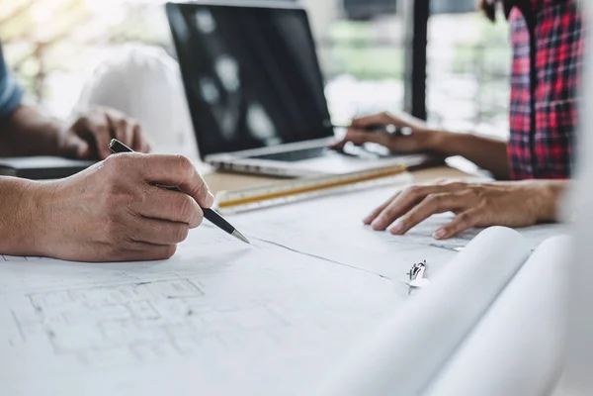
Q: Length of the pen located at [206, 211], in inches? Return JSON.
A: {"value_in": 6.1}
Q: Find the distance between the pen located at [206, 211] and the camera. Report lengths in inches. Return JSON.
A: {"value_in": 35.7}
Q: What is the distance between the scale ruler located at [305, 189] and the pen located at [206, 211], measured point to point, in inches? Return JSON.
A: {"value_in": 9.0}
Q: How far is the scale ruler located at [305, 189] from me, looking through this camera, in inches? Return JSON.
A: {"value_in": 43.9}
